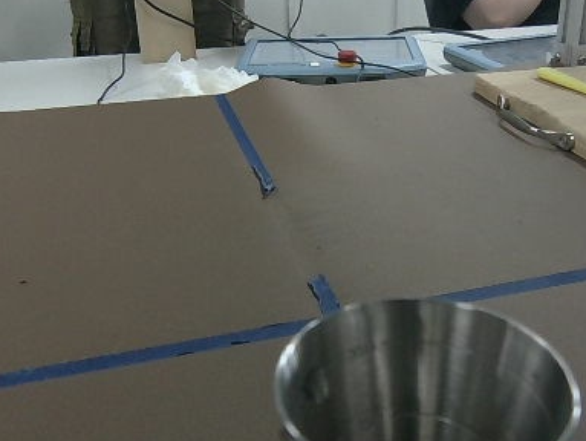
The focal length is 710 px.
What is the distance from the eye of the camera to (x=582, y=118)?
1.764ft

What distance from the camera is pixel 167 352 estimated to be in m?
0.321

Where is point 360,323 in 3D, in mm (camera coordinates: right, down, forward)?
(13, 20, 136)

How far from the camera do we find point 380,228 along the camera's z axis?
42.1 centimetres

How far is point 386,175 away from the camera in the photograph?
494mm

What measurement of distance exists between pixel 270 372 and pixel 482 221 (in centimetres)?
18.4

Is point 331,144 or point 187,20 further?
point 187,20

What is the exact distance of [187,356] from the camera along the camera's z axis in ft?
1.043

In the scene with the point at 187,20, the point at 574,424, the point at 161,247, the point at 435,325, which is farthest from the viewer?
the point at 187,20

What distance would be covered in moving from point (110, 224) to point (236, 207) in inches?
2.99

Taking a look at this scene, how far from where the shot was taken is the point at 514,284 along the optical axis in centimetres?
35.8

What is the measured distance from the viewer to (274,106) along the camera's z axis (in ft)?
2.110

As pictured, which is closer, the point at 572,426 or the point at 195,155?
the point at 572,426

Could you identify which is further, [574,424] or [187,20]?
[187,20]

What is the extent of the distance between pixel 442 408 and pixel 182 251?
0.916 feet

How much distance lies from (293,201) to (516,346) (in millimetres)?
335

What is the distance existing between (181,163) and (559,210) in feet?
0.879

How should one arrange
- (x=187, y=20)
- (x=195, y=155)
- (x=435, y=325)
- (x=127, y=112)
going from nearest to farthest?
(x=435, y=325), (x=195, y=155), (x=127, y=112), (x=187, y=20)

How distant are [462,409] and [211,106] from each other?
1.783 feet

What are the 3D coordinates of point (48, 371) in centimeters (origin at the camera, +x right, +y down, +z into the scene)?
(-10.3, 6.4, 31.4)

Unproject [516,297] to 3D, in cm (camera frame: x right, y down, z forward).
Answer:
(11.1, 3.8, 34.6)

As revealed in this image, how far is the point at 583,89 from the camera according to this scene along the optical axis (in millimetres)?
593

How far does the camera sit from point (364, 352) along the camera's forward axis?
0.456 ft
